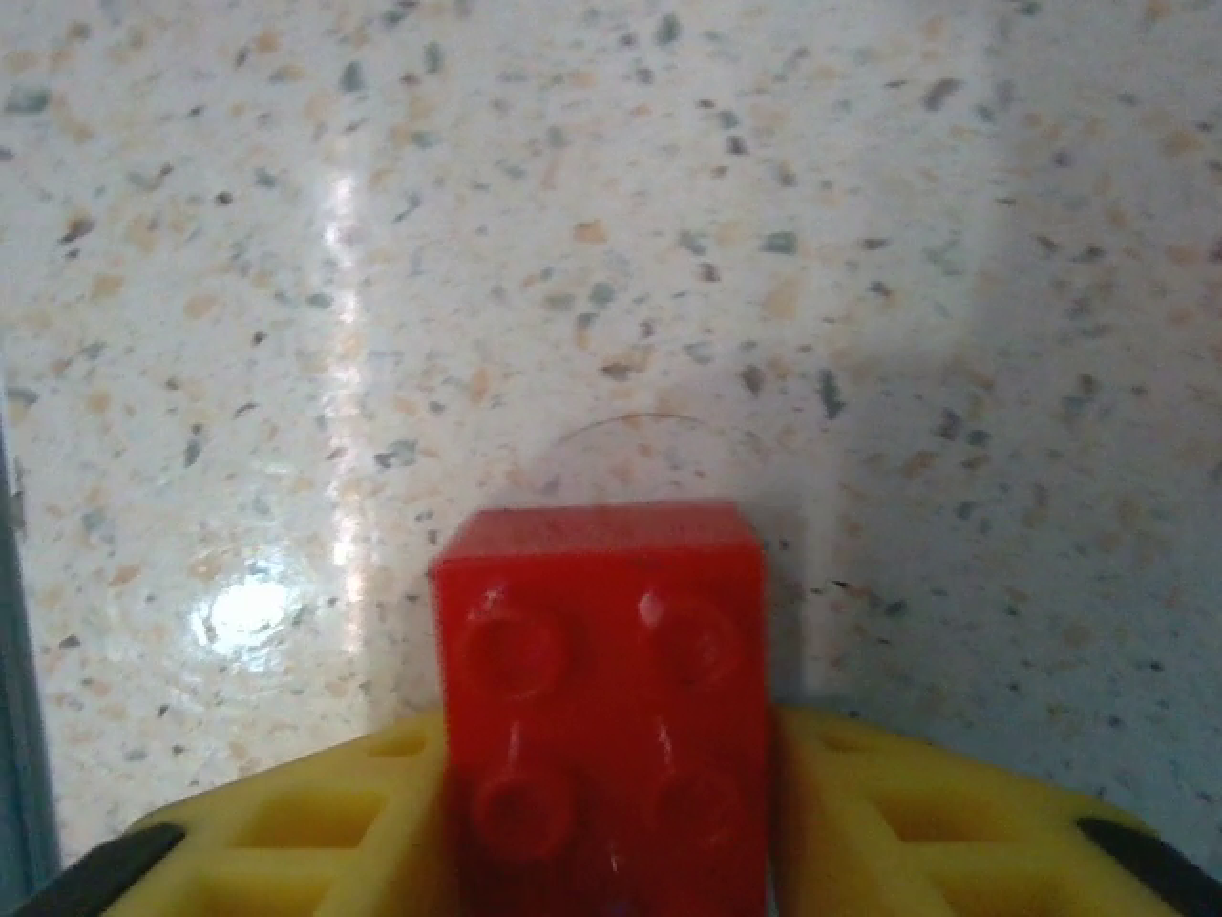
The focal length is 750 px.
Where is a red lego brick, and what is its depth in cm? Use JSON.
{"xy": [600, 629], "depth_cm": 7.0}
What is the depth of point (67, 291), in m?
0.084
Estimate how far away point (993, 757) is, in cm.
9.3
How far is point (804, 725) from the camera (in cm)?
8.2
